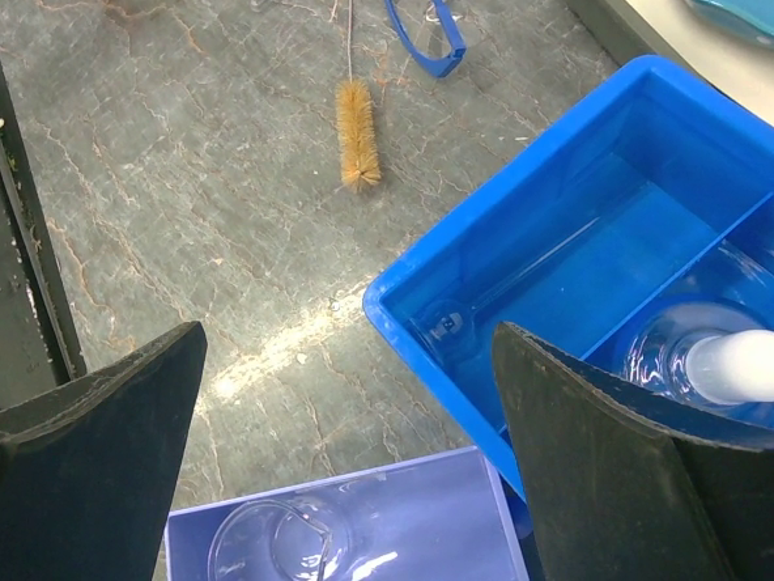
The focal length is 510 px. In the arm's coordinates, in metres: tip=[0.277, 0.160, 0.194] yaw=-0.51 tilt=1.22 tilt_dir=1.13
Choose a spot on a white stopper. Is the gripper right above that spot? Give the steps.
White stopper: pixel (728, 368)
Where the gripper would land: (410, 399)
Gap right in the image ≈ 0.133 m
Gap up in the image ≈ -0.002 m
Image right, in the arm's axes = (cos(yaw), sin(yaw)) = (cos(-0.51), sin(-0.51)) = (0.873, -0.488)
Image up, in the arm's axes = (-sin(yaw), cos(yaw)) = (0.488, 0.873)
Move = gap right × image right + gap up × image up = 0.133 × (0.873, -0.488) + (-0.002) × (0.488, 0.873) = (0.115, -0.067) m
New position = tip + move = (0.277, 0.160) + (0.115, -0.067) = (0.392, 0.093) m
Length of the move = √(0.115² + (-0.067)²) = 0.133 m
Lined up (within 0.02 m)? 0.133 ≥ 0.02, so no
